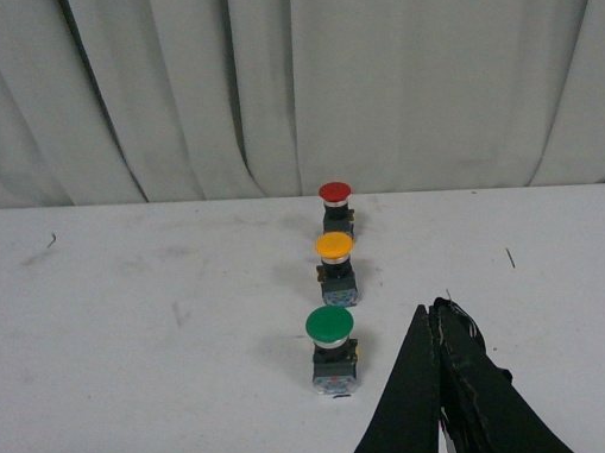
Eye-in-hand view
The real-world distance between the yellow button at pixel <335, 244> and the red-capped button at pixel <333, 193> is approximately 4 inches.
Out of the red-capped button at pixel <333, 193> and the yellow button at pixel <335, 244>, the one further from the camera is the red-capped button.
